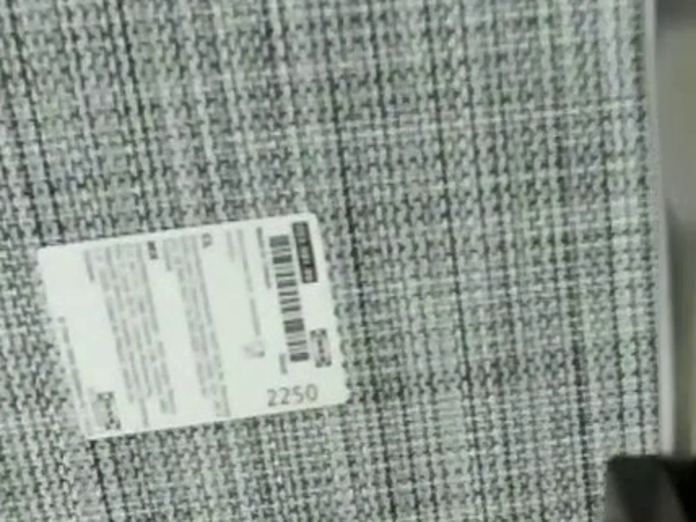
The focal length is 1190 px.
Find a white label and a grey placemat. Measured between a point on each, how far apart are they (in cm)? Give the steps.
White label: pixel (194, 311), depth ≈ 26.4 cm
Grey placemat: pixel (208, 30), depth ≈ 24.4 cm
Difference across the image ≈ 5.6 cm
Depth difference = 26.4 - 24.4 = 2.0 cm
Total distance = √(difference across the image² + depth difference²) = √(5.6² + 2.0²) = 5.9 cm
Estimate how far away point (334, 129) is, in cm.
25.4
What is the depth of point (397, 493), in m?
0.285
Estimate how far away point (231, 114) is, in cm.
25.1
